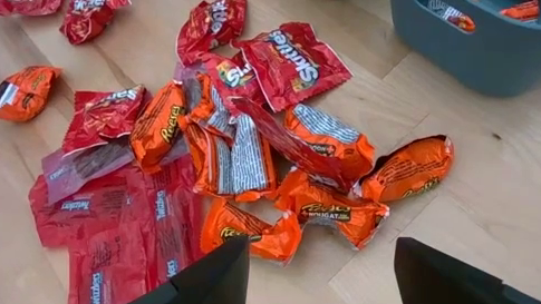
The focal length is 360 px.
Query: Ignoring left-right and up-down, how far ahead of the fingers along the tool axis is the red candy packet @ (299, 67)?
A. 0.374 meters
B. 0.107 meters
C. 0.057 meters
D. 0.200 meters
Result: D. 0.200 meters
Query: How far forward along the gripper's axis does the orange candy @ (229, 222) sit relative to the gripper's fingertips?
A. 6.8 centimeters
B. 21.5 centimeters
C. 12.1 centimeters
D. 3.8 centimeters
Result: C. 12.1 centimeters
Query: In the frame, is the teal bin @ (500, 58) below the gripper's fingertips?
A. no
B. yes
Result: A. no
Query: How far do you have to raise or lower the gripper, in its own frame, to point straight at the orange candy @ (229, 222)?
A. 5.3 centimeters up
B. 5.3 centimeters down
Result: B. 5.3 centimeters down
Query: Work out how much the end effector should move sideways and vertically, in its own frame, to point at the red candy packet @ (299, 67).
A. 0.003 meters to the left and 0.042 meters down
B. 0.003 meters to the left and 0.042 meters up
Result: B. 0.003 meters to the left and 0.042 meters up
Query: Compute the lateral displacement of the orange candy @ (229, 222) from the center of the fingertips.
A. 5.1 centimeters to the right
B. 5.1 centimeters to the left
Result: B. 5.1 centimeters to the left
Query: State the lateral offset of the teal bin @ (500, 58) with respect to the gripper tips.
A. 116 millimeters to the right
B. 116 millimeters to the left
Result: A. 116 millimeters to the right
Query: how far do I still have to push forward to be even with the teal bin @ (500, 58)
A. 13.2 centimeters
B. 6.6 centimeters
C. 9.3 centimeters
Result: A. 13.2 centimeters
